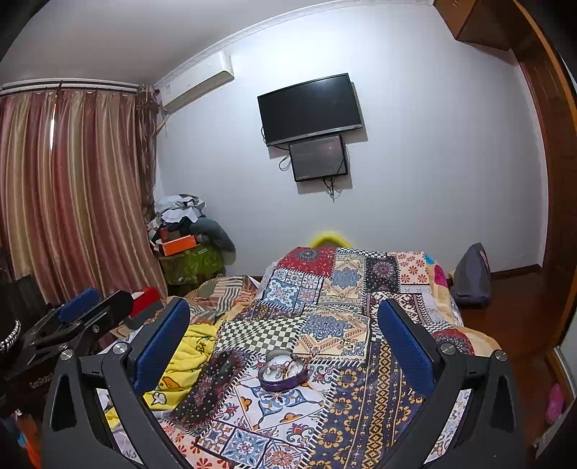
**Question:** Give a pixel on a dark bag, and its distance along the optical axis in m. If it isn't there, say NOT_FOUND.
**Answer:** 471,274, 1.10 m

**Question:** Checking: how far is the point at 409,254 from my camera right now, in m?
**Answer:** 0.88 m

